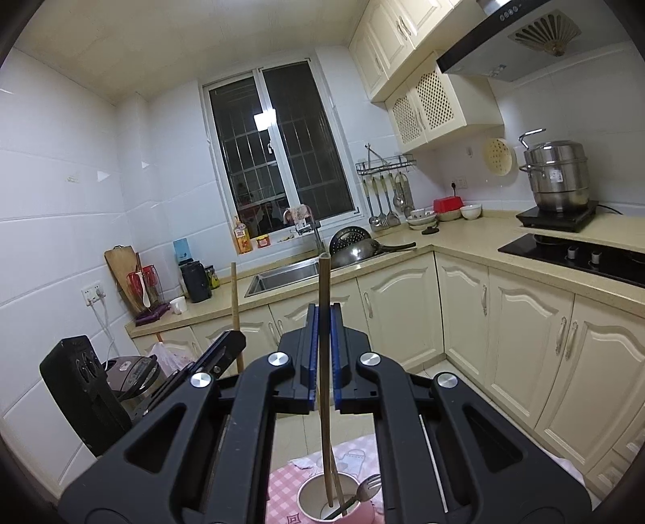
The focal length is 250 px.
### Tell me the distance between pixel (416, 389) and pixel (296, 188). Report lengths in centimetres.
Roughly 173.2 centimetres in a straight line.

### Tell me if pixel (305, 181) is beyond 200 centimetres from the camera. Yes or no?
no

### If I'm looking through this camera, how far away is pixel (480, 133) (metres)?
That's 1.169 metres.

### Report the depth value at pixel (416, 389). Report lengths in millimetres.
The camera is 69 millimetres from pixel (416, 389).

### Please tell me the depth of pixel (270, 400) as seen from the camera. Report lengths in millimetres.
Maybe 62 millimetres.

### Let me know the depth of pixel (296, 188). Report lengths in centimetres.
171.9 centimetres, roughly.

